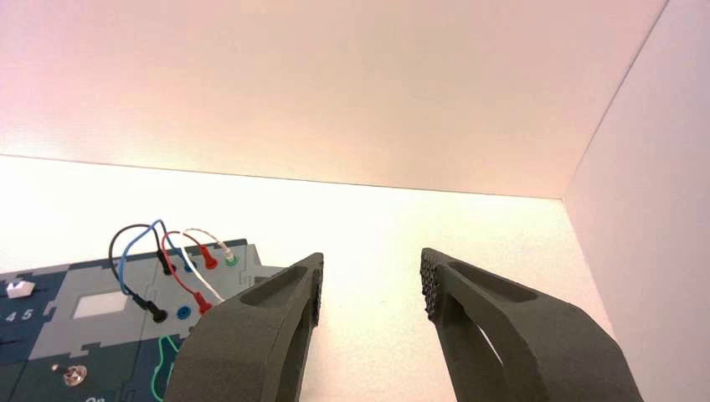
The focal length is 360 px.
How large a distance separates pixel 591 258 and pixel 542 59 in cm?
27.4

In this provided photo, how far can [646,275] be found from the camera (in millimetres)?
389

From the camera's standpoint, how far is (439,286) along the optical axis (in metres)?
0.118

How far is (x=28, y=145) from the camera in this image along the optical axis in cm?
58.9

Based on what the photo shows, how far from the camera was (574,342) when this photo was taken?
7.2 centimetres

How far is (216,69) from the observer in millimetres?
469

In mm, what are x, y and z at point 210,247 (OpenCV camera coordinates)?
(-163, 52, 416)

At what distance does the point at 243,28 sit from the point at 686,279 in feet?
1.793

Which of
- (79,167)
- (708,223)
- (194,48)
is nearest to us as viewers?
(708,223)

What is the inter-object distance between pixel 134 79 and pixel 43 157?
27.5 cm

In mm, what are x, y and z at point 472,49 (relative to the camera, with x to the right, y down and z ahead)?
(148, -184, 426)

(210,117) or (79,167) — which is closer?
(210,117)

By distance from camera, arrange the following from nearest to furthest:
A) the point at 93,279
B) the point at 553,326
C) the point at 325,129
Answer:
1. the point at 553,326
2. the point at 93,279
3. the point at 325,129

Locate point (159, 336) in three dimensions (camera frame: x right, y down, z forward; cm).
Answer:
(-18.4, 12.9, 34.2)

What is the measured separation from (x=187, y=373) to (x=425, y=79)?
0.451 meters

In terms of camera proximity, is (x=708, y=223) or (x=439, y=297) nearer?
(x=439, y=297)

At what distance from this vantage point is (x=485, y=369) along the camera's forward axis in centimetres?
10.3

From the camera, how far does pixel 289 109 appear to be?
1.646 ft

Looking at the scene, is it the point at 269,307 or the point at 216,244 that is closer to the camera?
the point at 269,307

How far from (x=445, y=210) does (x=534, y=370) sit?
1.683 feet

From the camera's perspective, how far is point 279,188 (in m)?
0.589

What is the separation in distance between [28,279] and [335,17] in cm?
45.2

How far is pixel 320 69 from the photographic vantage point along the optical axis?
1.501 feet
